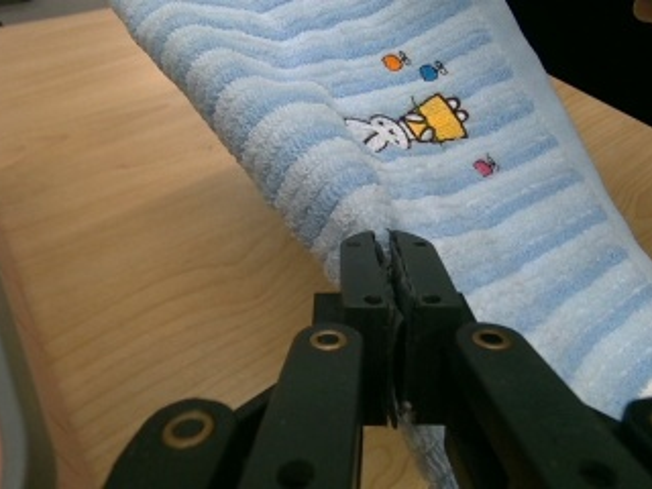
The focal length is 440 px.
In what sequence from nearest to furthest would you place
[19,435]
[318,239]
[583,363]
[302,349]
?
[302,349]
[19,435]
[318,239]
[583,363]

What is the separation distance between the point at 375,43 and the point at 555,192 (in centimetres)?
10.0

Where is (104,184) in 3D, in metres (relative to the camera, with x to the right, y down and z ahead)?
(-0.134, -0.037, 0.271)

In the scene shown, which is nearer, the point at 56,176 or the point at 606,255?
the point at 606,255

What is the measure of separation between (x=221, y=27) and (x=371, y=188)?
0.285 ft

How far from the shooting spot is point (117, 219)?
0.252 meters

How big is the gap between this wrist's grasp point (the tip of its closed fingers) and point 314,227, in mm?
30

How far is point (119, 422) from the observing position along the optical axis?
0.180 metres

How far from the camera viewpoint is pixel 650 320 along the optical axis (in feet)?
0.551

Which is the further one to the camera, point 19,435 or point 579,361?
point 579,361

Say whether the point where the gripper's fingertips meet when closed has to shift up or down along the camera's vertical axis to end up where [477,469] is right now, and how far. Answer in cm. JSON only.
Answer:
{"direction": "down", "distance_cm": 2.7}

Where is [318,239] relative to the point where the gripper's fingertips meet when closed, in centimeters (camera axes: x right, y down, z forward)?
(-1.4, -0.9, 2.3)

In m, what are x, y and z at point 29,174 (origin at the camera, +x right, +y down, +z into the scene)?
(-0.181, -0.043, 0.272)

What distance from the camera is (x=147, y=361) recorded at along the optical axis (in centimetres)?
19.8

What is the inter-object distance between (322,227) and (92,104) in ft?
0.893

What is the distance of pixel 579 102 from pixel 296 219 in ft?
1.140

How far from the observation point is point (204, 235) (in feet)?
0.816

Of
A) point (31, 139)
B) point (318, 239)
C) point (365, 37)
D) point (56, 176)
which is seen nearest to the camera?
point (318, 239)

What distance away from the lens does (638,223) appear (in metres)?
0.277

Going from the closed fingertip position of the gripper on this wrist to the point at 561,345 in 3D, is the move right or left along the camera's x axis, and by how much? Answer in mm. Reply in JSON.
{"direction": "right", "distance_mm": 76}

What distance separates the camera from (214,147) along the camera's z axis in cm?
30.0

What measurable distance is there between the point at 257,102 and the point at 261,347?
0.113m

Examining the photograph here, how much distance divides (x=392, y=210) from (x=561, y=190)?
0.094m

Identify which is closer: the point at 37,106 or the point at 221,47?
the point at 221,47

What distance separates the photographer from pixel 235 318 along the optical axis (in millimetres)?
215

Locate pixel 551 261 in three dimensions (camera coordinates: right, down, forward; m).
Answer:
(0.090, 0.007, 0.174)

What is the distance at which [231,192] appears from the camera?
272 millimetres
